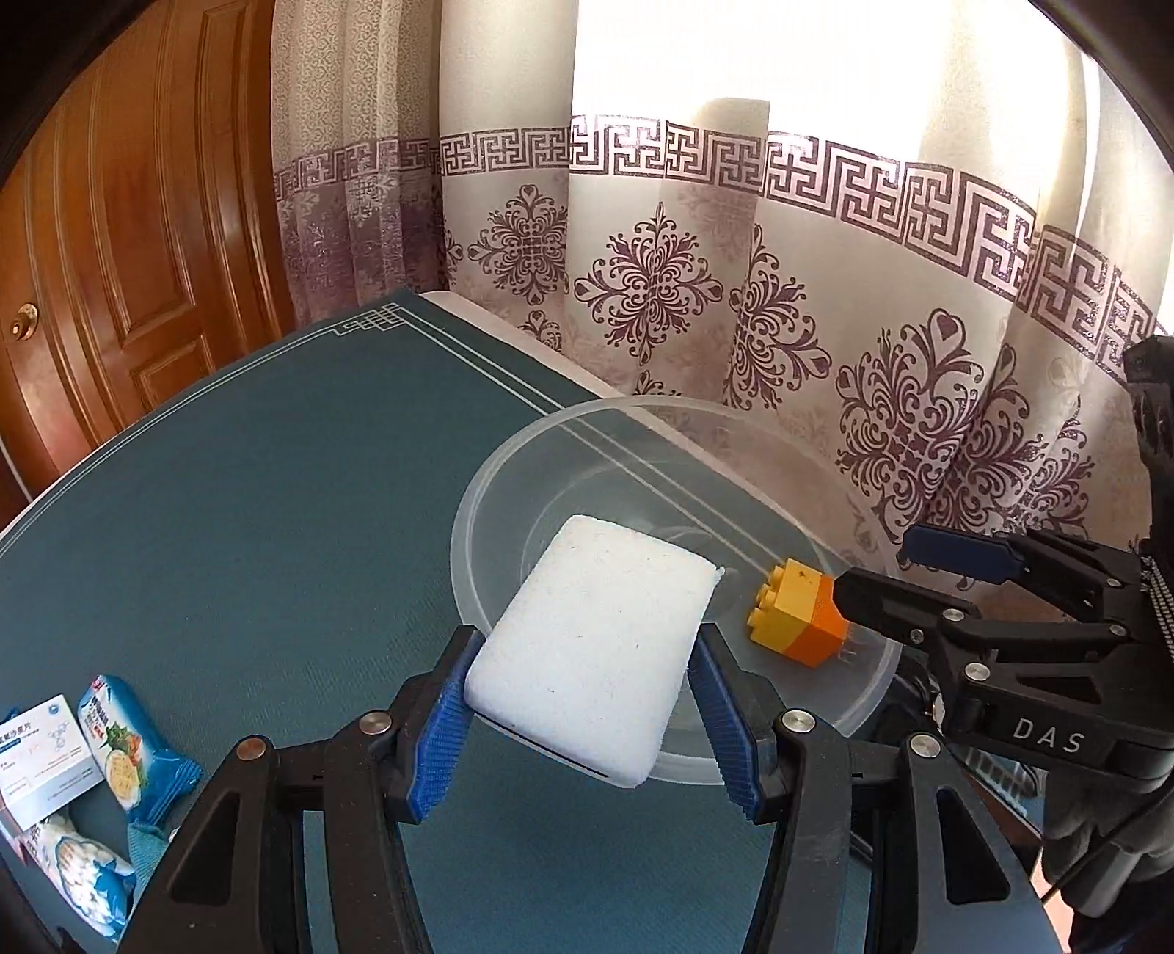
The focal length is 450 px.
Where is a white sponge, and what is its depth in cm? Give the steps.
Location: (580, 667)
Edges: (507, 607), (682, 680)
Size in the image = √((682 − 507)² + (680 − 607)²) = 190 px
Actual size ≈ 4.4 cm
Depth = focal length × actual size / size in the image = 450 × 4.4 / 190 = 10.4 cm
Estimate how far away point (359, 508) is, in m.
0.24
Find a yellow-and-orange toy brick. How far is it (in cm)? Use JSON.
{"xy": [797, 621], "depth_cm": 18.0}
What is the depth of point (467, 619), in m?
0.17
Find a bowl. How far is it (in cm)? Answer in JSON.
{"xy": [698, 475], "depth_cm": 28.3}
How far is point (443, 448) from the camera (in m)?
0.29
